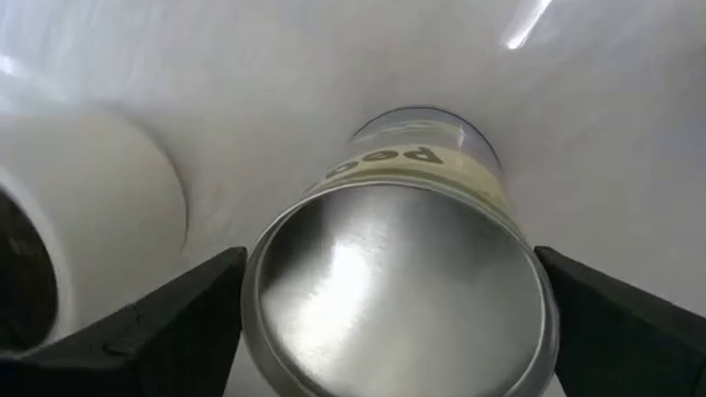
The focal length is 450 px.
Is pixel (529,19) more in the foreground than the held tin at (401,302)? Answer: No
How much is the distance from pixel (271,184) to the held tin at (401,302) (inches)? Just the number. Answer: 5.0
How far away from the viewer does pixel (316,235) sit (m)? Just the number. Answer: 0.097
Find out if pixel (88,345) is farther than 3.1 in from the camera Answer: No
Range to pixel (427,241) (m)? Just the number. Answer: 0.094
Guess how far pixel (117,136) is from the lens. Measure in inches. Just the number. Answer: 7.5
